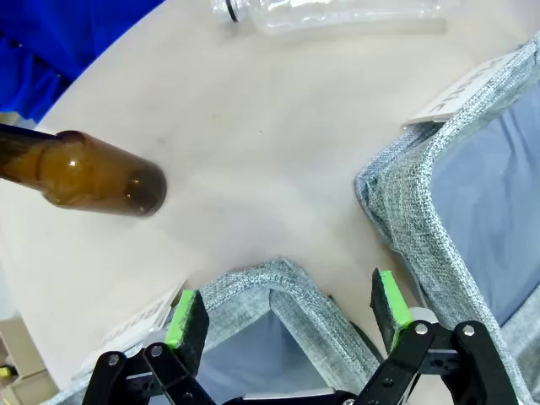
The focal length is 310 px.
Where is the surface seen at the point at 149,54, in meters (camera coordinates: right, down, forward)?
(-0.131, -0.166, 0.283)

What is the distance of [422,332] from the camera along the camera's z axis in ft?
0.286

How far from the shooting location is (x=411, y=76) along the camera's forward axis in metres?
0.239

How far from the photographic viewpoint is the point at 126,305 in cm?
26.0

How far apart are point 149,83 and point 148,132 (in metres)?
0.055

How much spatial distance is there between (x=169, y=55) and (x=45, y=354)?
0.386m

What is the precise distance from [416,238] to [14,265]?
0.439m

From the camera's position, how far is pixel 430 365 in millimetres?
86

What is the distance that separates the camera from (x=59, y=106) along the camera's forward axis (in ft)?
0.982

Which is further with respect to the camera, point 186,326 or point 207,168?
point 207,168

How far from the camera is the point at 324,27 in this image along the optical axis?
0.837ft

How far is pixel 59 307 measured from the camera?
27.4cm

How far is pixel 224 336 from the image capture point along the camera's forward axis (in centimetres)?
23.9

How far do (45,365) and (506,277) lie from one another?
52.2 centimetres

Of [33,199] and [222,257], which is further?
[33,199]

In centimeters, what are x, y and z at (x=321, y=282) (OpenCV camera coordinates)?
(4.0, 5.9, 23.7)

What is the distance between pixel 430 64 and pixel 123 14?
35.9 centimetres

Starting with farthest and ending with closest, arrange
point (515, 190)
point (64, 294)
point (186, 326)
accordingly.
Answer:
point (64, 294) → point (515, 190) → point (186, 326)

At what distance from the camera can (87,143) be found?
16.9 centimetres

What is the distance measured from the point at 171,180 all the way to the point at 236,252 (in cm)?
8.8

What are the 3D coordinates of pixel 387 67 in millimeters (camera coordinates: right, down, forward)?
(106, -127, 243)

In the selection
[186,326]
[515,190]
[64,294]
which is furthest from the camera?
[64,294]

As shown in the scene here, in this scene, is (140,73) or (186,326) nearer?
(186,326)
